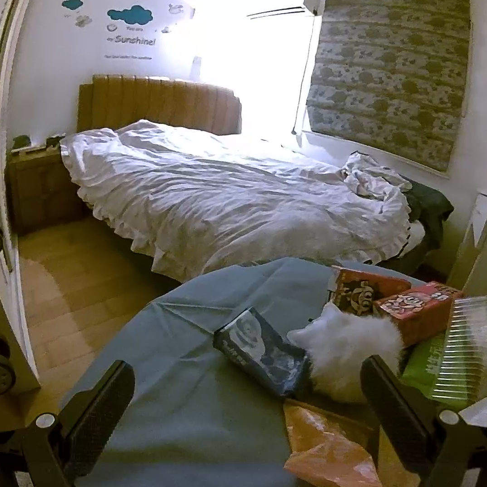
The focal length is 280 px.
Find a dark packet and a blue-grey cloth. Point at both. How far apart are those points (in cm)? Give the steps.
Dark packet: at (250, 341), depth ≈ 20.5 cm
Blue-grey cloth: at (189, 480), depth ≈ 12.7 cm
Offset across the image ≈ 7.7 cm
Depth offset = 20.5 - 12.7 = 7.8 cm
Straight-line distance = √(offset across the image² + depth offset²) = √(7.7² + 7.8²) = 11.0 cm
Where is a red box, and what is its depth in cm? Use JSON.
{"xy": [419, 312], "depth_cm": 20.8}
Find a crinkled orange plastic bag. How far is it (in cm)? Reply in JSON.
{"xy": [328, 444], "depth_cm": 13.8}
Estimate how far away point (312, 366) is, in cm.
19.0
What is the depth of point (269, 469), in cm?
14.2
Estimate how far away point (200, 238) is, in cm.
71.3
